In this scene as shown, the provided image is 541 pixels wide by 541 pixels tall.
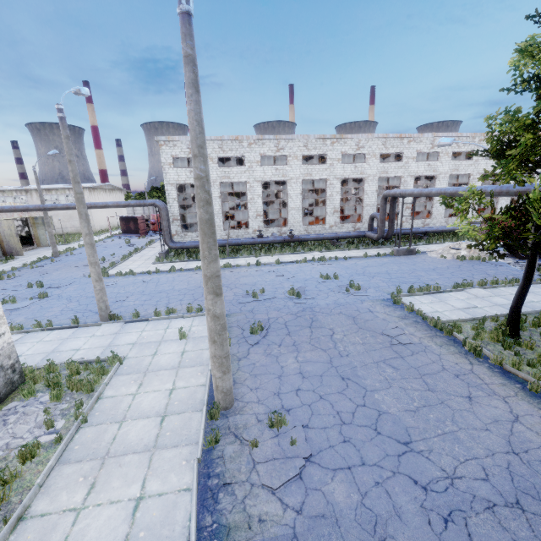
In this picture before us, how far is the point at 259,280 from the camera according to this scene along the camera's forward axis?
17797 mm

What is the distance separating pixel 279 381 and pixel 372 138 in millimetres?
30273

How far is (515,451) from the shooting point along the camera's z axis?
5.62 meters

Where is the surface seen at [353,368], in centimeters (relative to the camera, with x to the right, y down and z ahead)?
(262, 307, 851)

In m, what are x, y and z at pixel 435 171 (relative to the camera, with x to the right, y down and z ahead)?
(19.46, -11.70, 31.86)

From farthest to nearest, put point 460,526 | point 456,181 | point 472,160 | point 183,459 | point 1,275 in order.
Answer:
point 456,181 → point 472,160 → point 1,275 → point 183,459 → point 460,526

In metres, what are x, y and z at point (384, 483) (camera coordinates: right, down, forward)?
(2.15, 4.03, 5.11)

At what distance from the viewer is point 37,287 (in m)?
18.0

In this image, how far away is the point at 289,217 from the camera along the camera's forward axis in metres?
30.8

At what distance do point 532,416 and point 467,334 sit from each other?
405cm

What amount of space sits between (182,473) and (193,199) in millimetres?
44302

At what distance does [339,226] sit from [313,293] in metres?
19.0

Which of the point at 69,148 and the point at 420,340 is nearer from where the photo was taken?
the point at 420,340

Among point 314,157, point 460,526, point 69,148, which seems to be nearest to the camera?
point 460,526

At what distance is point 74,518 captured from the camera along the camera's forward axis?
4754 millimetres

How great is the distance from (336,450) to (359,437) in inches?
26.2

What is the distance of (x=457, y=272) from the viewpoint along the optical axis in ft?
58.0

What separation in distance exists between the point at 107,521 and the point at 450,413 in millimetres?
7531

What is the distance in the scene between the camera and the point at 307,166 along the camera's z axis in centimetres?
2964

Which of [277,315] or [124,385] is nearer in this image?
[124,385]

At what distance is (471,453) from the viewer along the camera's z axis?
18.5ft

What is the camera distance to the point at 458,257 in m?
20.6

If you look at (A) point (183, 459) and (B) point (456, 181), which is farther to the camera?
(B) point (456, 181)
